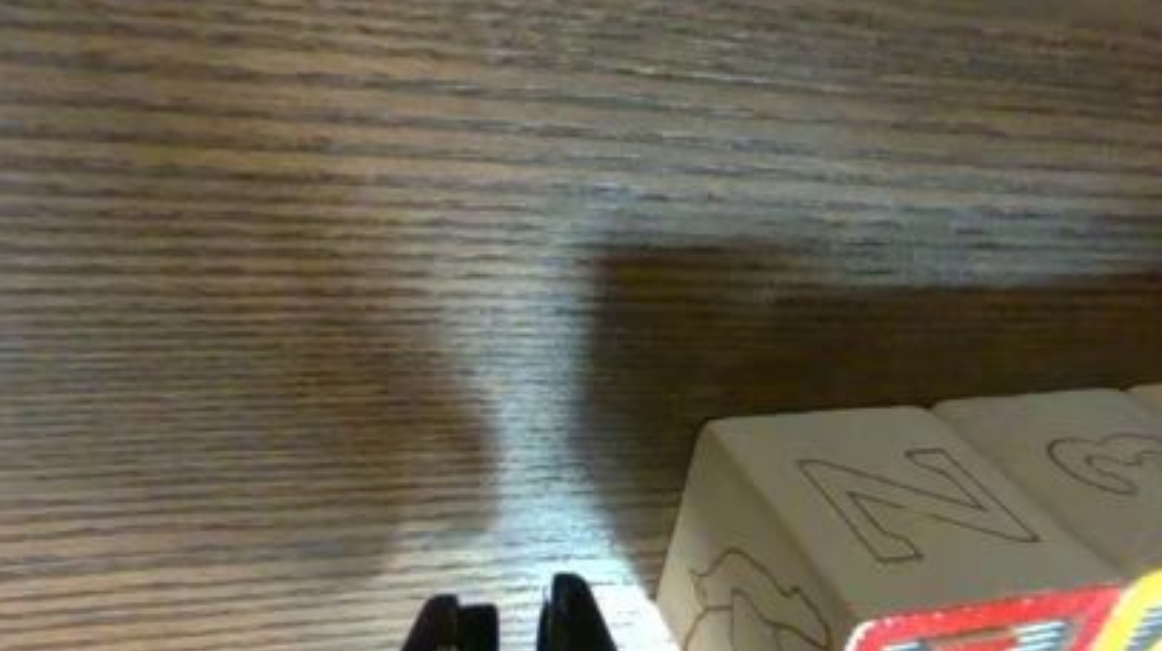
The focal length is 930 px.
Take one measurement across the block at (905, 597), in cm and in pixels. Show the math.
Real size: about 4.3 cm
Edges: (679, 637), (1103, 563)
Size in pixels = sqrt((1103 - 679)^2 + (637 - 563)^2) = 430 px
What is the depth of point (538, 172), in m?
0.085
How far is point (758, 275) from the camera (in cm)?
9.7
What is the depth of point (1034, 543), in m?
0.088
